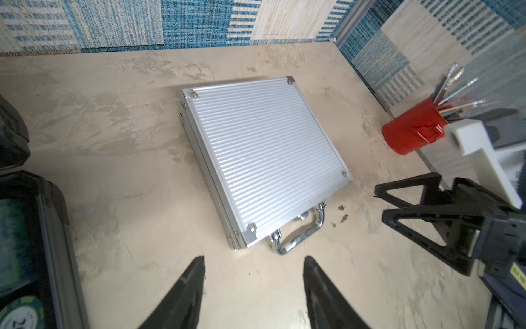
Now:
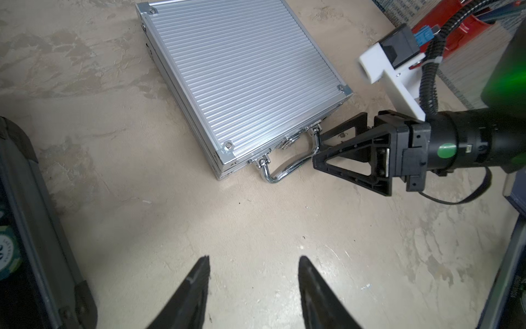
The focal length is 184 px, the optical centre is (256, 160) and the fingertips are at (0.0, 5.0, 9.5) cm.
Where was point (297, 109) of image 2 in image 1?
[309, 193]
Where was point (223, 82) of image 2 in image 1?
[249, 164]
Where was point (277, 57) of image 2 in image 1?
[293, 142]
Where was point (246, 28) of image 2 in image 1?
[269, 114]
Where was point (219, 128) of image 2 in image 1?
[244, 209]
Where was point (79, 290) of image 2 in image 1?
out of view
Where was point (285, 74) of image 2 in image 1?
[300, 159]
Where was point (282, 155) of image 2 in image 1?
[289, 226]
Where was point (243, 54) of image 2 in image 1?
[266, 138]
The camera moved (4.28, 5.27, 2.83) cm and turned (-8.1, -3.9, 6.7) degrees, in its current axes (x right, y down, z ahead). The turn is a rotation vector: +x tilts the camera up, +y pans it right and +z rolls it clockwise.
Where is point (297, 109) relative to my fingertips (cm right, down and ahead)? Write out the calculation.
Same point in image 1: (309, 193)
Lens distortion: small, but non-square pixels can throw off triangulation
Depth ~ 22.0 cm
Right of the camera ~ 4.9 cm
Down from the camera ~ -5.6 cm
From the fingertips = (right, down, depth) - fingertips = (4.9, -5.6, 22.0) - (0.0, 5.0, 9.5) = (4.9, -10.6, 12.5) cm
If I closed now, would that point be between the fingertips? no
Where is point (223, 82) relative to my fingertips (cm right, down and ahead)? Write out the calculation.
Same point in image 1: (249, 164)
Lens distortion: small, but non-square pixels can throw off triangulation
Depth ~ 20.4 cm
Right of the camera ~ -3.6 cm
Down from the camera ~ -8.1 cm
From the fingertips = (right, down, depth) - fingertips = (-3.6, -8.1, 20.4) - (0.0, 5.0, 9.5) = (-3.6, -13.1, 10.9) cm
If I closed now, would that point be between the fingertips? no
